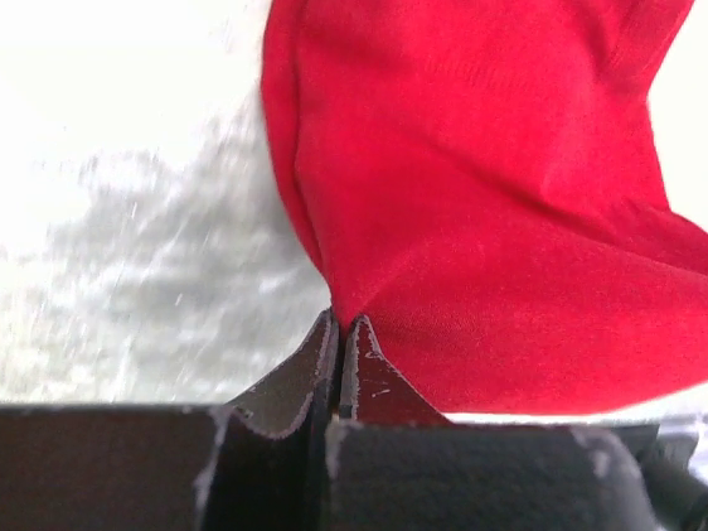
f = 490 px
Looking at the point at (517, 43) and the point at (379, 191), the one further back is the point at (517, 43).
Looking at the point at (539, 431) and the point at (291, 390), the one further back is the point at (291, 390).
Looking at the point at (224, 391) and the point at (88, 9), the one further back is the point at (224, 391).
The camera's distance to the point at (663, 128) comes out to 0.331 m.
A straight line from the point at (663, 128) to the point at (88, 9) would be 0.344 m long.
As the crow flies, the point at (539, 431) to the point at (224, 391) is 0.234 m.
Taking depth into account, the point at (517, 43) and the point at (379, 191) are 0.110 m apart.
